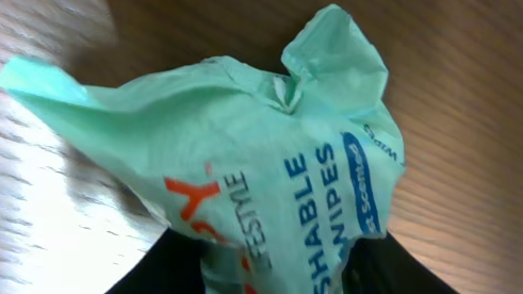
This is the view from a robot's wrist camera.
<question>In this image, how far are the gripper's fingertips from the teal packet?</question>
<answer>0.038 meters</answer>
